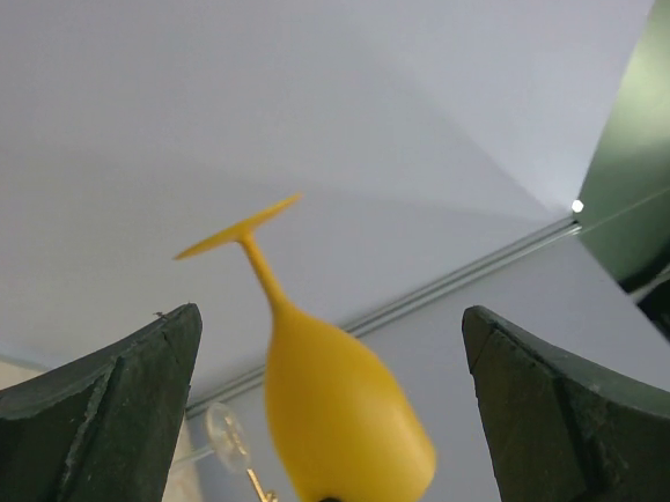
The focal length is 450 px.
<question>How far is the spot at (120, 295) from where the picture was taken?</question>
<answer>613 mm, roughly.</answer>
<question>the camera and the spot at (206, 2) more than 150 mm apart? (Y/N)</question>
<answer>Y.</answer>
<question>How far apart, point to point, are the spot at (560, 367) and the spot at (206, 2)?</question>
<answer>roughly 378 mm</answer>
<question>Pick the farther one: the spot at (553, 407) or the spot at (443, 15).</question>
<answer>I think the spot at (443, 15).</answer>
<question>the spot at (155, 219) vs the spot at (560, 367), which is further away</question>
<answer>I think the spot at (155, 219).</answer>
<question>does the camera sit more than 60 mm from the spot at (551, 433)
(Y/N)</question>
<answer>Y.</answer>
